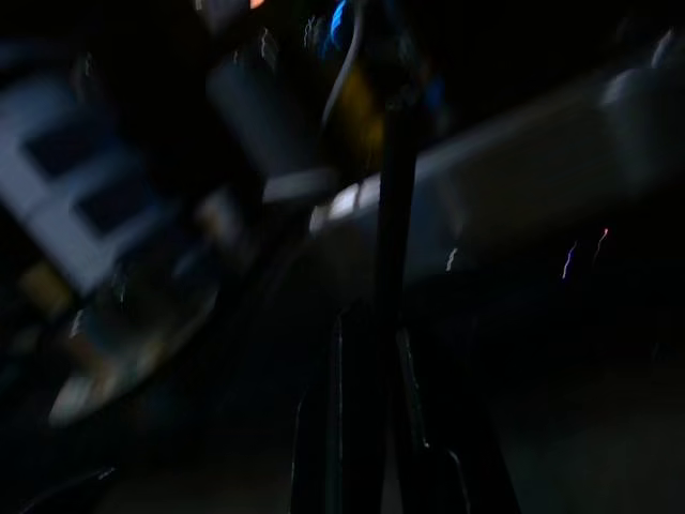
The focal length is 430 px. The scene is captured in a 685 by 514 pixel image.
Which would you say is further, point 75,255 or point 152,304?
point 75,255

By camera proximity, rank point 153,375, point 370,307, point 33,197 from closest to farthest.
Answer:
point 370,307 → point 153,375 → point 33,197

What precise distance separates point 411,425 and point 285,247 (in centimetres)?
55.6

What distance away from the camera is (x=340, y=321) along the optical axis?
94 millimetres

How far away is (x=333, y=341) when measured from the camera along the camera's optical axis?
0.088 metres

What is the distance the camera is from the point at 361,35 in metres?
0.533

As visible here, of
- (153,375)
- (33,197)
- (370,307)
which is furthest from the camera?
(33,197)

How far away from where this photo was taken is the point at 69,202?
0.650 meters

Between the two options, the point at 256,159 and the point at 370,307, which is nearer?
the point at 370,307

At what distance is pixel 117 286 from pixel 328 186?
0.363 meters

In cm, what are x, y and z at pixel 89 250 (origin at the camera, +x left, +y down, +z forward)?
(39.1, -0.1, 67.1)

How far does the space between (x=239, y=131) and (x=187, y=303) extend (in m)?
0.317

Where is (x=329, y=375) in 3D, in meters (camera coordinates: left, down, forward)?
(0.002, 0.023, 0.081)

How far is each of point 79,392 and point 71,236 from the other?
1.079 ft

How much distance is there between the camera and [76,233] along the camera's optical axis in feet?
2.173

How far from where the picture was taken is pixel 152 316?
419 mm

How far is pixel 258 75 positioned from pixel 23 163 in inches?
14.57

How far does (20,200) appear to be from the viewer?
0.648 meters

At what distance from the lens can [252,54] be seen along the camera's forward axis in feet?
2.038

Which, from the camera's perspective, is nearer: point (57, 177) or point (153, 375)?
point (153, 375)

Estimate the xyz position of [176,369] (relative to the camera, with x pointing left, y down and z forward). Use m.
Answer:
(0.145, 0.105, 0.380)

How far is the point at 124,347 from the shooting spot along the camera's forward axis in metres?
0.410
